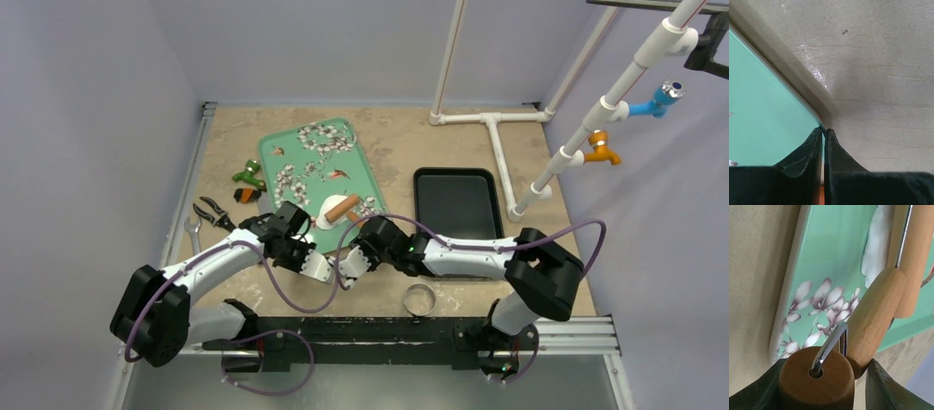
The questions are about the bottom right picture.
Operator: Find the distance between the dough at (882,217) and the camera. [millimetres] Leave out the unit.
Robot: 206
Operator: Find the distance between point (863,326) and the camera. [millimetres] Leave out the unit.
Robot: 149
Operator: Find the distance between point (926,352) and the camera. [millimetres] Leave out the unit.
Robot: 571
Operator: Find the distance between point (737,330) and the camera. [millimetres] Leave out the unit.
Robot: 168
Operator: Find the distance between point (790,299) and the camera. [millimetres] Leave out the unit.
Robot: 178
Operator: Find the distance between point (833,343) and the camera. [millimetres] Leave out the unit.
Robot: 112
Operator: What's the straight distance from the dough at (882,217) over to point (873,253)? [millimetres] Leave out the unit.
Robot: 29
Operator: distance from point (863,326) to point (790,299)? [millimetres] Leave out the unit.
Robot: 56
